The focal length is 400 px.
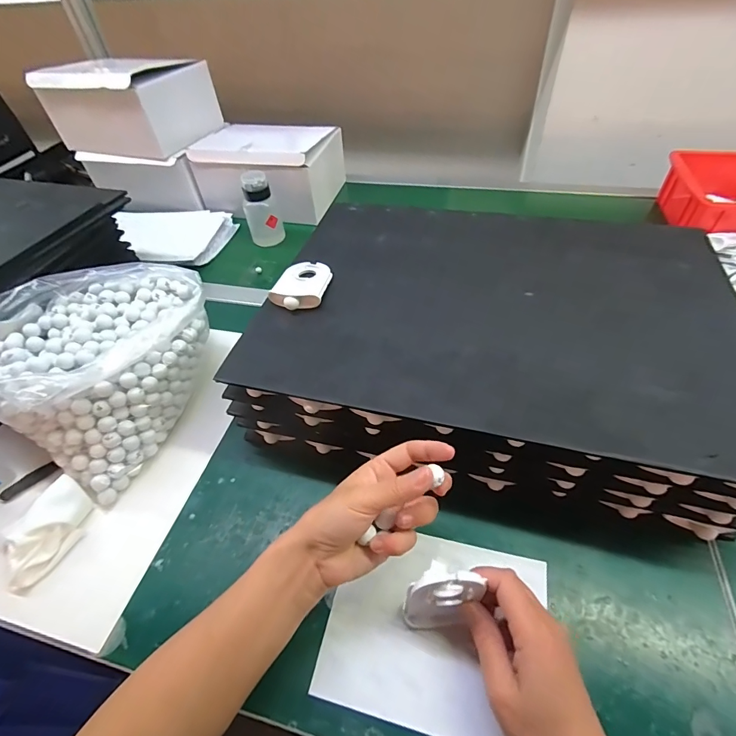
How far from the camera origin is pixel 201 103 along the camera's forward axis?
2.450 ft

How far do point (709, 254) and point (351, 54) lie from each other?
1.49 metres

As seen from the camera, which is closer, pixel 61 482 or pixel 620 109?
pixel 61 482

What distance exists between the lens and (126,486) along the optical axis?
416 millimetres

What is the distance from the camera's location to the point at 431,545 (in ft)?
1.17

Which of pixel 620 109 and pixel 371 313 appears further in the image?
pixel 620 109

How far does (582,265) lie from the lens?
1.481 ft

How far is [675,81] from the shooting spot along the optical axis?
89.3 cm

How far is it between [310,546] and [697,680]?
0.991ft

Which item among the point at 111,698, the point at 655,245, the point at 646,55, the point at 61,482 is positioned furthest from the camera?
the point at 646,55

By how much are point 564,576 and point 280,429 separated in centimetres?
30.0

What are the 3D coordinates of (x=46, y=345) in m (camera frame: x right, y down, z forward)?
(-0.338, -0.024, 0.416)

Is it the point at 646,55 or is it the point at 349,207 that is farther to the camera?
the point at 646,55

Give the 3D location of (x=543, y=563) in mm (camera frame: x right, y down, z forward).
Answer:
(154, 171, 348)

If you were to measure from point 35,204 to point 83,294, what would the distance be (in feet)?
0.85

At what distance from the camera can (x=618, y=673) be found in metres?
0.30

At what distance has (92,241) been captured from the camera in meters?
0.56

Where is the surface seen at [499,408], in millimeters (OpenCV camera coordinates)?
(111, 34, 332)

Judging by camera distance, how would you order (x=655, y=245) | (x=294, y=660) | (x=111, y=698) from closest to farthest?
(x=111, y=698) → (x=294, y=660) → (x=655, y=245)

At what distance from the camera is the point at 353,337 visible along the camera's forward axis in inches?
15.76

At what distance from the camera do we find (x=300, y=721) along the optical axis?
286 millimetres

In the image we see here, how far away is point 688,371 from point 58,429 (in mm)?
589

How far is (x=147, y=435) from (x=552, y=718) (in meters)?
0.42
